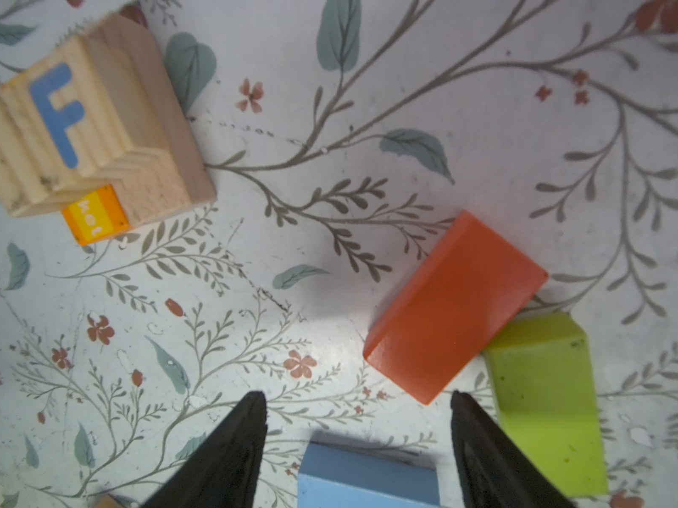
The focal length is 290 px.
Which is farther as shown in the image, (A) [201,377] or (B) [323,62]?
(A) [201,377]

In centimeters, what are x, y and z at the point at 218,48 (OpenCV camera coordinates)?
(-4.2, -6.8, 10.1)

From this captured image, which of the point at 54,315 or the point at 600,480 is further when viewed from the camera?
the point at 54,315

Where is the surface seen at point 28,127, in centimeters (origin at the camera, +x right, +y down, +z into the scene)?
(-9.5, -3.7, 9.4)

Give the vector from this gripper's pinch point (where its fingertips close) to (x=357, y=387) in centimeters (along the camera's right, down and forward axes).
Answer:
(0.3, 0.6, 3.0)

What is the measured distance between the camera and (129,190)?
0.108 m

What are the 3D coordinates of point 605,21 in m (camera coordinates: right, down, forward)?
(0.075, -0.061, 0.073)

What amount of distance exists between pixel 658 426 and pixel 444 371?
8.5cm

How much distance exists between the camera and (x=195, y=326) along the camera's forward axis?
137 millimetres

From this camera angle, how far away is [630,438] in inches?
4.01

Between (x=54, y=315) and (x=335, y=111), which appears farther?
(x=54, y=315)

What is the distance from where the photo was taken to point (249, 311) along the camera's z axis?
0.420 ft

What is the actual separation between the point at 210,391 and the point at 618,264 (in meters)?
0.177

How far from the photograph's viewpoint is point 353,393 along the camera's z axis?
0.127 metres

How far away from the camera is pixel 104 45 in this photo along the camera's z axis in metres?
0.088

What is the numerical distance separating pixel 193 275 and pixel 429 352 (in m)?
0.103

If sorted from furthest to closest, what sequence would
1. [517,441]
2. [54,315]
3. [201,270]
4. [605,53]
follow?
1. [54,315]
2. [201,270]
3. [517,441]
4. [605,53]

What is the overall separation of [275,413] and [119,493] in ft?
0.428

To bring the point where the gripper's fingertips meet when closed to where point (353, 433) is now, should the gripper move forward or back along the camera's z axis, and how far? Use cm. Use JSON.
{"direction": "forward", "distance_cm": 3.8}

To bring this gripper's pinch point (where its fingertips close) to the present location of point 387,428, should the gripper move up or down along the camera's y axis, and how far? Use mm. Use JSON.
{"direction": "down", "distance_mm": 25}

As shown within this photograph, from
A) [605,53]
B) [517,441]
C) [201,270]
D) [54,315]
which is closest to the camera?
[605,53]

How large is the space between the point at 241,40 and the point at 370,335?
0.109 m

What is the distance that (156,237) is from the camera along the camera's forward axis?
12.9cm

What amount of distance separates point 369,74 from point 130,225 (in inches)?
4.01

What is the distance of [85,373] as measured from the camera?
0.536 feet

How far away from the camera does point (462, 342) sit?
92 mm

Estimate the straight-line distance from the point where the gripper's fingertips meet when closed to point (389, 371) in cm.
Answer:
1.7
